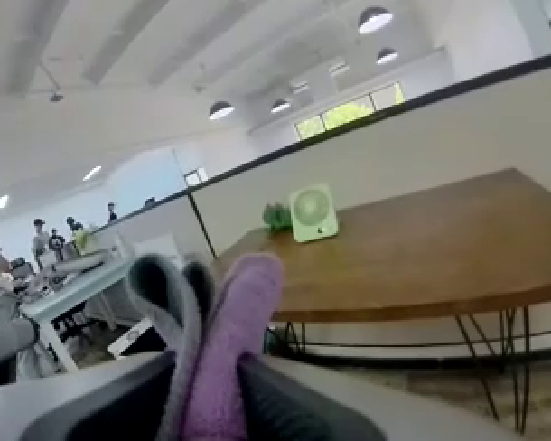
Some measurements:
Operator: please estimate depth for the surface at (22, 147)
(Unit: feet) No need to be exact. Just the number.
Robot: 10
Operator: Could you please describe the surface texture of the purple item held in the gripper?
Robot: Soft and fuzzy
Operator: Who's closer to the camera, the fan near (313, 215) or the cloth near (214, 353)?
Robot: cloth
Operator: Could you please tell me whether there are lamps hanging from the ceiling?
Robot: Yes, there are
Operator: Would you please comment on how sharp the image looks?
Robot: The image looks somewhat soft and blurry, with little fine detail.
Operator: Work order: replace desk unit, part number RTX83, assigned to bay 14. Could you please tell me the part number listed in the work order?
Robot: RTX83
